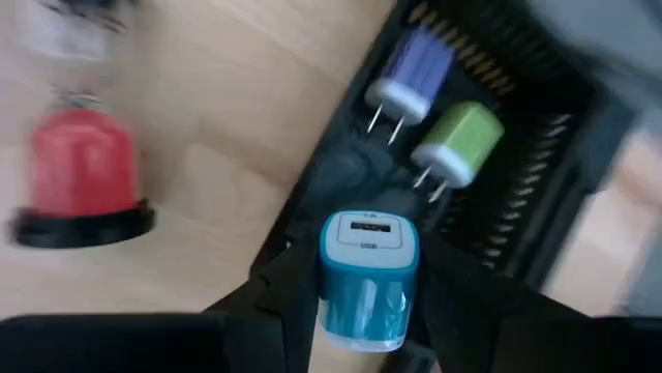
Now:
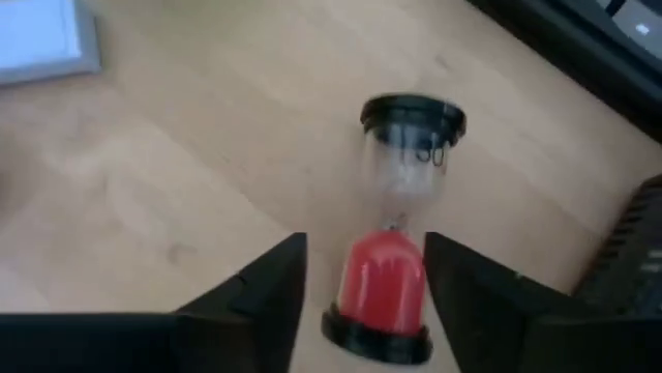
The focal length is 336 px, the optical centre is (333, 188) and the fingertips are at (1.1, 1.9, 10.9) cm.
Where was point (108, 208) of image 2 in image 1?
out of view
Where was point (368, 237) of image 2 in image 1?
[51, 118]
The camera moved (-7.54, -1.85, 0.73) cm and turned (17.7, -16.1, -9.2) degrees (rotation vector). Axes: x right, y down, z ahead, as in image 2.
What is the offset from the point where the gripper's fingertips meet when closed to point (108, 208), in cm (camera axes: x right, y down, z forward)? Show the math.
In image 1: out of view, so can't triangulate
Depth ≈ 16.6 cm
Right of the camera ≈ -11.3 cm
Down from the camera ≈ 1.0 cm
Offset = (right, down, depth) - fingertips = (-11.3, 1.0, 16.6) - (1.1, 1.9, 10.9) = (-12.4, -0.9, 5.7) cm
If I closed now, would that point be between the fingertips? no
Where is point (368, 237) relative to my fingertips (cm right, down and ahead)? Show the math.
In image 1: (51, 118)
Lens distortion: small
Corrected for the turn = (51, 118) rotated by (-17.7, 16.1, 9.2) degrees = (193, 196)
Parallax in x = 193 - 368 = -175 px
Pixels from centre = 193 - 333 = -140 px
Depth = (focal length × move right - pixels from centre × move ahead) / parallax = (336 × (-7.54) - (-140) × 0.73) / (-175) = (-2533.44 - (-102.2)) / (-175) = -2431.24 / (-175) = 13.9 cm
Right of the camera = (x - centre x) × depth / focal length = (368 - 333) × 13.9 / 336 = 1.4 cm
Down from the camera = (y - centre y) × depth / focal length = (237 - 188) × 13.9 / 336 = 2.0 cm
Offset = (right, down, depth) - fingertips = (1.4, 2.0, 13.9) - (1.1, 1.9, 10.9) = (0.3, 0.1, 3.0) cm
If I closed now, would that point be between the fingertips? no
